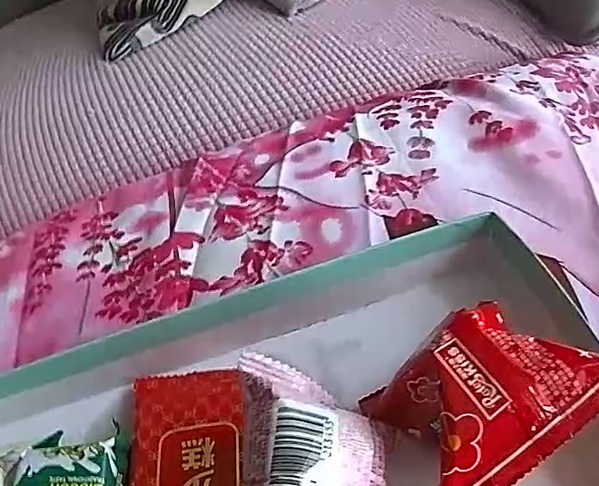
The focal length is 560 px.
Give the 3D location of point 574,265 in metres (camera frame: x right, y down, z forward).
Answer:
(0.137, 0.005, 0.253)

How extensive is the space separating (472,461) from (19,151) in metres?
0.405

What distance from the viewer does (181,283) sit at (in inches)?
11.04

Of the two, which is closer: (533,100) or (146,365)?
(146,365)

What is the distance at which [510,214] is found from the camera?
0.935 ft

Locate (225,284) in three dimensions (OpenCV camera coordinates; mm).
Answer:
(-37, 20, 275)

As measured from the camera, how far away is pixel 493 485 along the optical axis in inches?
5.87

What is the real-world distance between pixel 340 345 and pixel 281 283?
3.7 cm

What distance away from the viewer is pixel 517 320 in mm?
229

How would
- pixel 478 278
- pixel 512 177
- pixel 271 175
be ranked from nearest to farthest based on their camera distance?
pixel 478 278 < pixel 512 177 < pixel 271 175

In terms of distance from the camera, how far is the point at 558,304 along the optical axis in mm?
210

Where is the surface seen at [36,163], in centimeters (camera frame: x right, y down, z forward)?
(-20.0, -6.8, 39.9)

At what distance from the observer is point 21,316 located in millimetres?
284

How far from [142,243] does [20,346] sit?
0.298 ft

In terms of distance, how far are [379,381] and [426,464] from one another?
0.136 ft

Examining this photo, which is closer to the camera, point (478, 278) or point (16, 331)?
point (478, 278)

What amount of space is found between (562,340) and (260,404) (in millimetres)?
126

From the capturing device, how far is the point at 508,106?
34.2 centimetres

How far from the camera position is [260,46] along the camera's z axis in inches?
17.26

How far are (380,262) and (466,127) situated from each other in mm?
146

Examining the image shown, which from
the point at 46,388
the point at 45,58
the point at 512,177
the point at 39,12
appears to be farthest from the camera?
the point at 39,12

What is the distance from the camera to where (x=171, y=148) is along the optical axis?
0.382 meters

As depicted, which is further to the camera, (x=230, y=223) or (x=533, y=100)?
(x=533, y=100)
